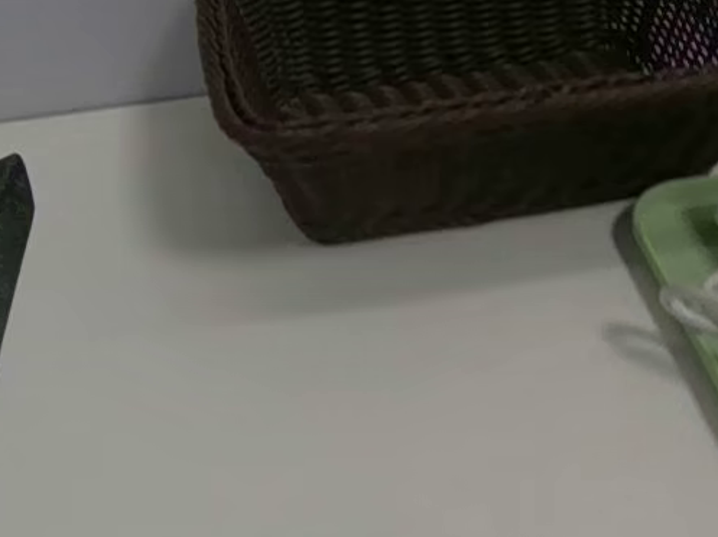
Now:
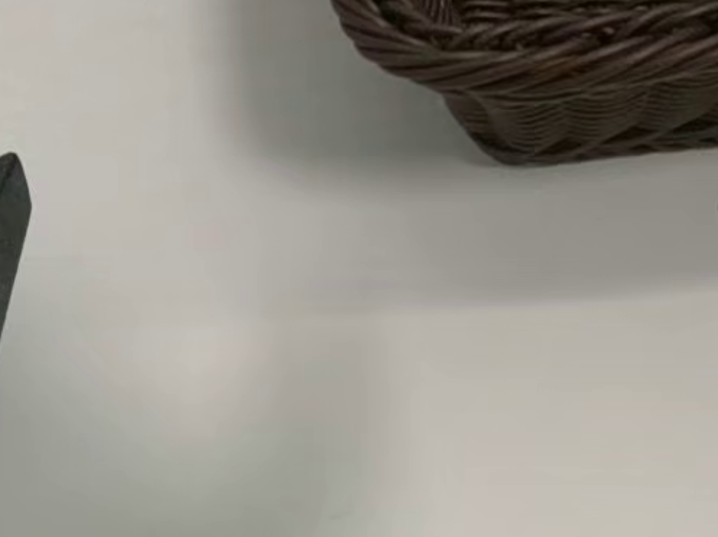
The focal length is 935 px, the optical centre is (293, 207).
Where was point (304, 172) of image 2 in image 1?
[195, 257]
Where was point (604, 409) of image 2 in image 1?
[384, 364]
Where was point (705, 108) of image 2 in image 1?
[433, 192]
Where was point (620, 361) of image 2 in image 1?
[393, 339]
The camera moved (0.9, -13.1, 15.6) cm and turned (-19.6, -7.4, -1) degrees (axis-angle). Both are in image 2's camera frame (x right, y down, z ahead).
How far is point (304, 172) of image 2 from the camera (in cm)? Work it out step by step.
Match in image 1: (195, 257)
Lens distortion: small
With the camera's turn undone = (195, 257) rotated by (19.6, 7.4, 1) degrees = (318, -71)
Parallax in y = -71 − 172 = -243 px
Pixels from centre = -71 − 207 = -278 px
Depth = (focal length × move down − pixels from centre × move ahead) / parallax = (935 × (-13.1) − (-278) × 15.6) / (-243) = (-12248.5 − (-4336.8)) / (-243) = -7911.7 / (-243) = 32.6 cm
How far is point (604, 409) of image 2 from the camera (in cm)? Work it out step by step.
Match in image 1: (384, 364)
Lens distortion: small
With the camera's turn undone = (384, 364) rotated by (19.6, 7.4, 1) degrees = (510, 43)
Parallax in y = 43 − 409 = -366 px
Pixels from centre = 43 − 207 = -164 px
Depth = (focal length × move down − pixels from centre × move ahead) / parallax = (935 × (-13.1) − (-164) × 15.6) / (-366) = (-12248.5 − (-2558.4)) / (-366) = -9690.1 / (-366) = 26.5 cm
